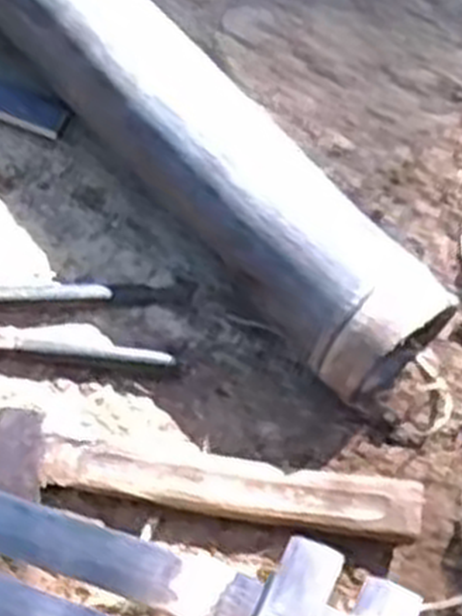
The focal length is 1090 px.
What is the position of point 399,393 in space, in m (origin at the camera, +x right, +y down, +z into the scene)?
(0.111, 0.057, 0.732)

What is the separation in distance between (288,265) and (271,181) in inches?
2.26

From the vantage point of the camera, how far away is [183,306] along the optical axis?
747 millimetres

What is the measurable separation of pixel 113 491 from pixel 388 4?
460 millimetres

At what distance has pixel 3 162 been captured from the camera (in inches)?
30.74

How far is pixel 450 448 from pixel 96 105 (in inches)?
12.93

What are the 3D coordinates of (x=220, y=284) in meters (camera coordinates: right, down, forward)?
(-0.008, -0.016, 0.759)

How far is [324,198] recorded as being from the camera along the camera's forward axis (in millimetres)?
704

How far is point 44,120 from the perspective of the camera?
78.9 cm

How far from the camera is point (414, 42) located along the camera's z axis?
0.87 metres

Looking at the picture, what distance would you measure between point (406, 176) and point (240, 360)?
196mm

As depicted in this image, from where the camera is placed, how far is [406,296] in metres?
0.67

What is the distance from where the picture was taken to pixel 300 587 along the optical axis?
0.56 metres

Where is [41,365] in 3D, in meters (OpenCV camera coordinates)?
(-0.126, 0.038, 0.714)

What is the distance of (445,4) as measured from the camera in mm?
890

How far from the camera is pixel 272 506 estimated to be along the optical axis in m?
0.67
